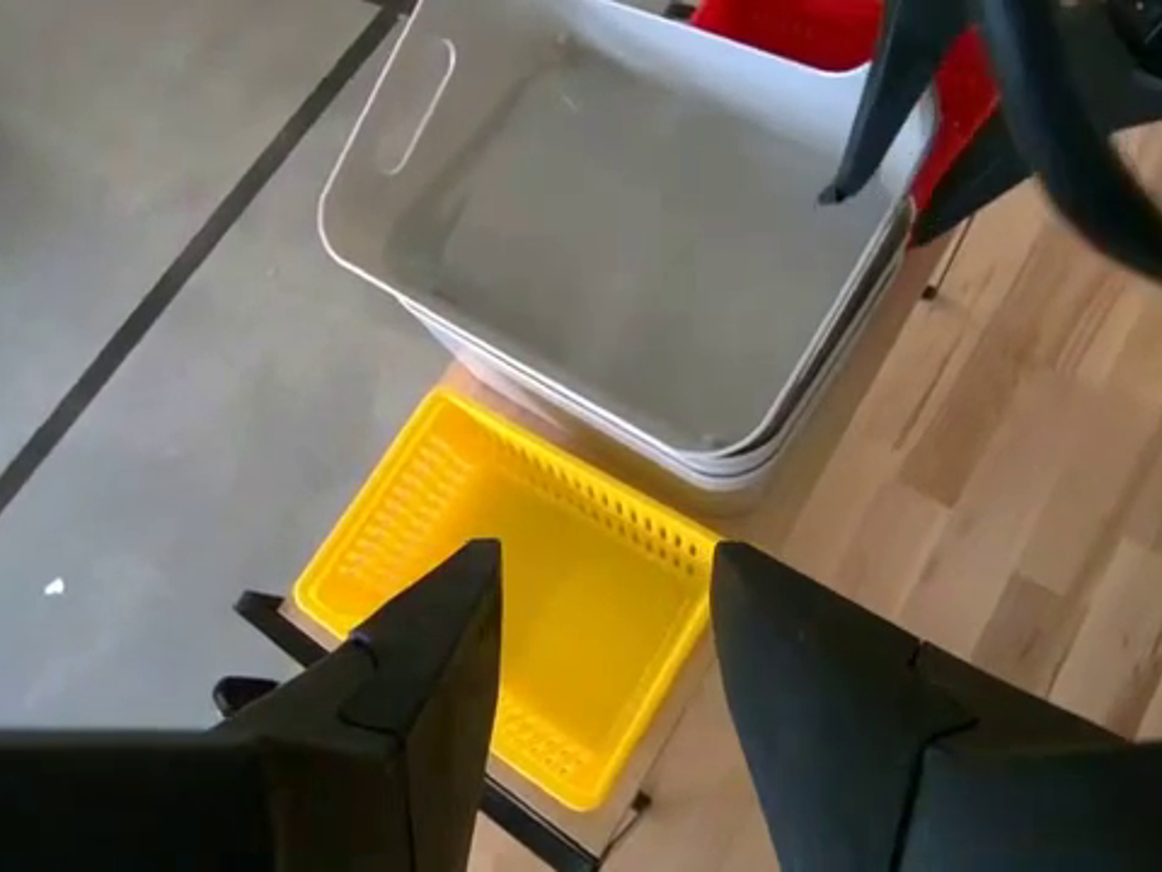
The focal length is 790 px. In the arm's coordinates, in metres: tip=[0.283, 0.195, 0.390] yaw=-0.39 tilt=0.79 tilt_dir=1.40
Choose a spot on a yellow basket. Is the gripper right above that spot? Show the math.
Yellow basket: pixel (606, 558)
Where the gripper would land: (714, 738)
Offset right in the picture ≈ -0.040 m
Offset up in the picture ≈ 0.073 m
Picture right, in the arm's axes = (cos(yaw), sin(yaw)) = (cos(-0.39), sin(-0.39)) = (0.925, -0.380)
Picture up, in the arm's axes = (-sin(yaw), cos(yaw)) = (0.380, 0.925)
Move = offset right × picture right + offset up × picture up = -0.040 × (0.925, -0.380) + 0.073 × (0.380, 0.925) = (-0.009, 0.083) m
Target = tip + move = (0.283, 0.195) + (-0.009, 0.083) = (0.274, 0.278) m
Length of the move = √((-0.009)² + 0.083²) = 0.083 m
Lined up (within 0.02 m)? 0.083 ≥ 0.02, so no
